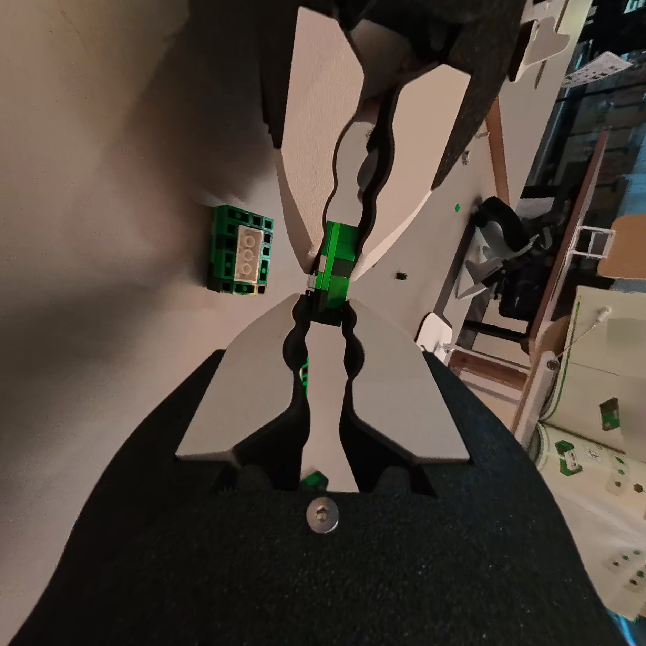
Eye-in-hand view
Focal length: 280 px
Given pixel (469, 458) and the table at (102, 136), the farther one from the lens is the table at (102, 136).
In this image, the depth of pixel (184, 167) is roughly 15 centimeters.
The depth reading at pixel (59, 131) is 11 centimeters.
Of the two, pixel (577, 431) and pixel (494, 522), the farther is pixel (577, 431).
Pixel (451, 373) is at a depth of 8 centimeters.
